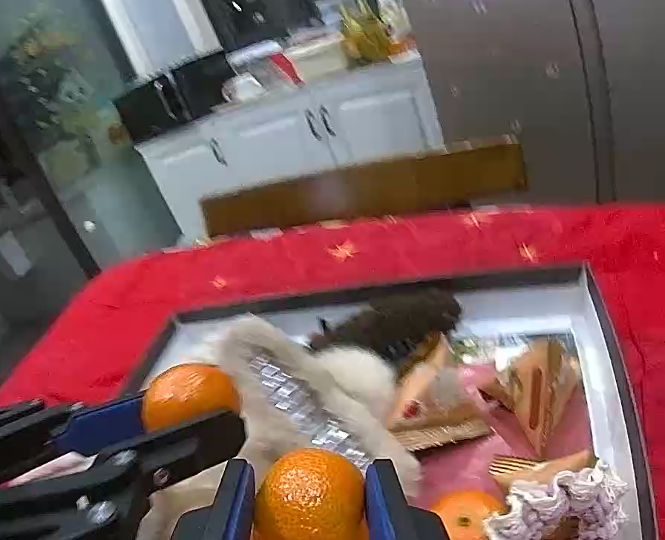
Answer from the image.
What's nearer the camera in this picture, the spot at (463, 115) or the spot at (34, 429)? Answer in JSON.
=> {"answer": "spot at (34, 429)"}
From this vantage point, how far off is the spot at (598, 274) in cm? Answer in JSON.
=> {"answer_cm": 30.0}
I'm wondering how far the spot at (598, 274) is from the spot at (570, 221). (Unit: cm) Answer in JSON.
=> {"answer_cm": 7.5}
